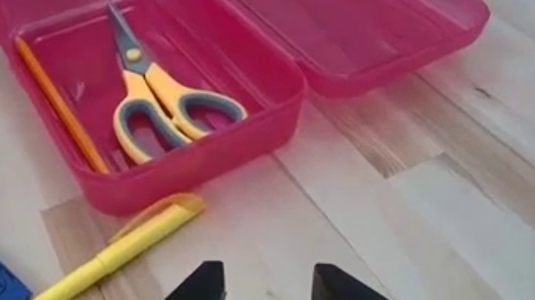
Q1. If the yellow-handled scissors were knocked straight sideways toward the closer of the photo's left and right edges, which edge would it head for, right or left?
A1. Left

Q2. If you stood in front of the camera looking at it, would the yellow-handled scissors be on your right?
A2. Yes

